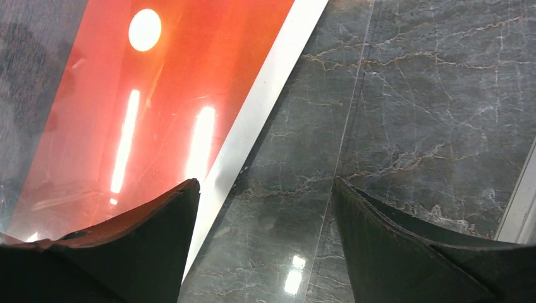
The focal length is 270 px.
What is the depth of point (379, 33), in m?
0.141
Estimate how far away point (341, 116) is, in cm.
14.9
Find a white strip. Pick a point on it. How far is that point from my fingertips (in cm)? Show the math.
Where the fingertips would meet: at (264, 183), depth: about 14.9 cm
White strip: at (265, 91), depth: about 15.4 cm
Forward = object depth - fingertip depth = 15.4 - 14.9 = 0.5 cm
Right of the fingertips: about 0.0 cm
Down from the fingertips: about -5.1 cm
Distance = sqrt(forward^2 + right^2 + down^2) = sqrt(0.5^2 + 0.0^2 + (-5.1)^2) = 5.1 cm
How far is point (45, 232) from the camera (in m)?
0.207
